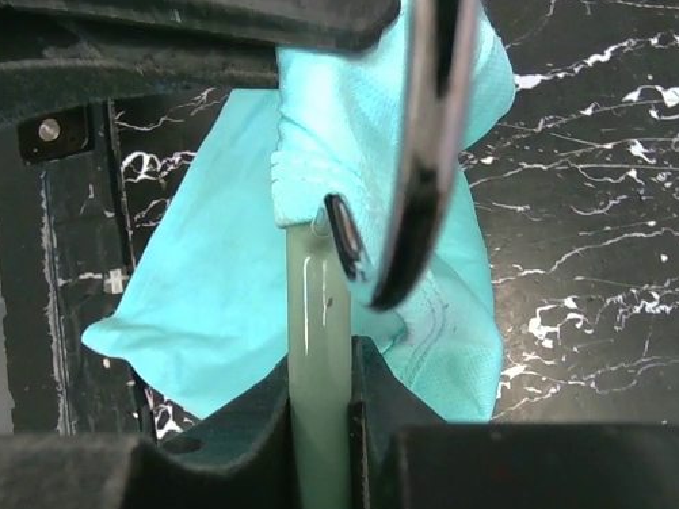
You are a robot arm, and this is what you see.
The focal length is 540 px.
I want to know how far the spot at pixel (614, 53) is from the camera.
15.9 inches
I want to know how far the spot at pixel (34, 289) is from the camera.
18.8 inches
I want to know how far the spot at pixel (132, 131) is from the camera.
18.9 inches
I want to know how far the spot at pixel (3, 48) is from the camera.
4.6 inches
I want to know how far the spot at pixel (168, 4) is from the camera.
4.0 inches
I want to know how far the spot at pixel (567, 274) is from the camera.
15.3 inches
